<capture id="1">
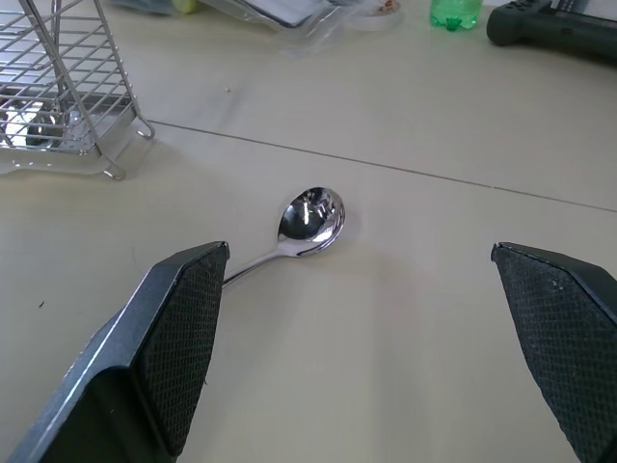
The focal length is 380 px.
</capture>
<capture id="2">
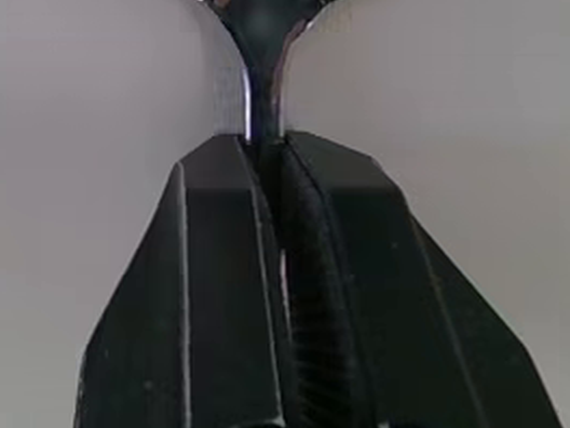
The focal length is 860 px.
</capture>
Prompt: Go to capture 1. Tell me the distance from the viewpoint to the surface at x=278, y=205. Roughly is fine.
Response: 267 mm.

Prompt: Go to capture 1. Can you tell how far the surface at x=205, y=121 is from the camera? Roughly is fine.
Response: 345 mm.

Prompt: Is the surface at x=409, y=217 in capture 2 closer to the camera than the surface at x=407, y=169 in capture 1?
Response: Yes.

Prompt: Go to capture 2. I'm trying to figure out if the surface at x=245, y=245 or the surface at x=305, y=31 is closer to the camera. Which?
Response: The surface at x=245, y=245.

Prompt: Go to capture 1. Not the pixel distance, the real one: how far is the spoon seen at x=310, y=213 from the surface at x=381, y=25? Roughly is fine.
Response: 379 mm.

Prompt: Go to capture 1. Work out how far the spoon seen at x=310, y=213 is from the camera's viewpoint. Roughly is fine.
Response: 241 mm.

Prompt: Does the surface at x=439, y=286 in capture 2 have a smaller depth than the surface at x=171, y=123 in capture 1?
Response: Yes.

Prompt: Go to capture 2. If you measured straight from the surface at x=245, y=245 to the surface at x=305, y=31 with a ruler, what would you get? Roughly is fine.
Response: 39 mm.

